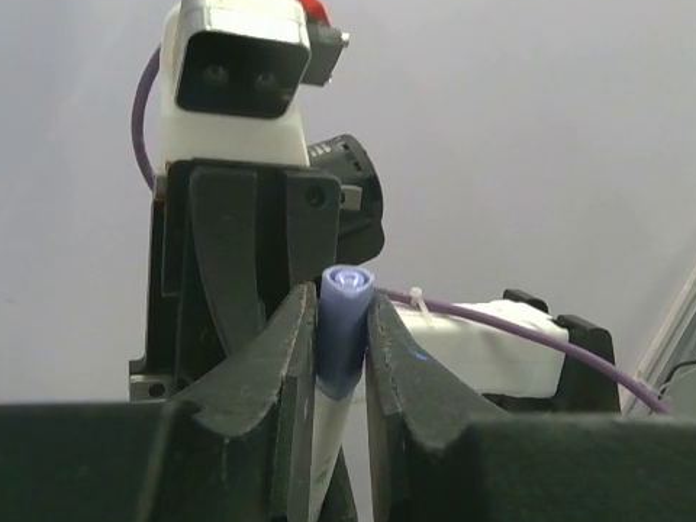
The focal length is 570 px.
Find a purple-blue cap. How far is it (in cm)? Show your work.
Location: (345, 297)
Edge pixels: (332, 396), (350, 266)
Size in the image = √((350 - 332)² + (396 - 266)²) = 131 px
True size ≈ 3.1 cm
Distance = focal length · true size / size in the image = 570 · 3.1 / 131 = 13.5 cm
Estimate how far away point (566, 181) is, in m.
0.717
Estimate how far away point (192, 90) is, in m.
0.199
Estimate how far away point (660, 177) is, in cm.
72.3
